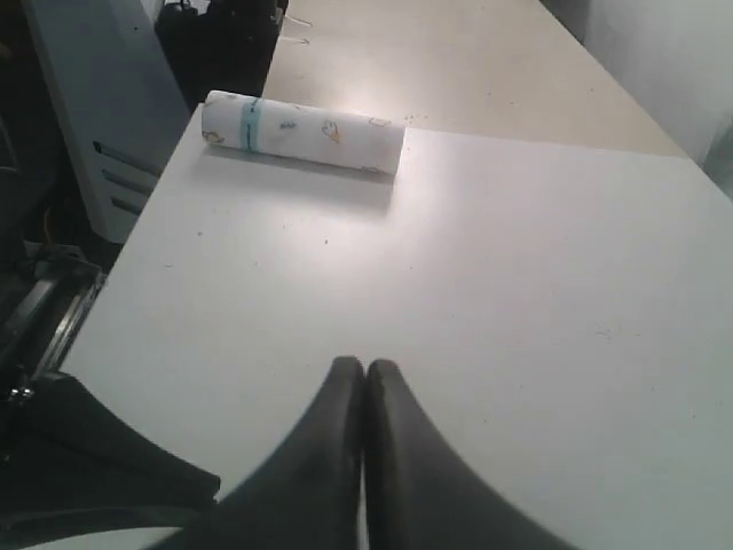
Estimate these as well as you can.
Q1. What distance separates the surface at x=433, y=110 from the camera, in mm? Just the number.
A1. 923

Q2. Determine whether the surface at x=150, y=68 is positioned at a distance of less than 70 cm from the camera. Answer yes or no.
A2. No

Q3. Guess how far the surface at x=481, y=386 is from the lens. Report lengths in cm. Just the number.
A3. 46.7

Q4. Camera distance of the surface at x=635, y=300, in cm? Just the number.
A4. 59.1

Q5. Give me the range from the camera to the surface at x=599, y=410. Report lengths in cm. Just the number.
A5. 46.5

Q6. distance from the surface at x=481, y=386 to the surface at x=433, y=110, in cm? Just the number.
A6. 56.9

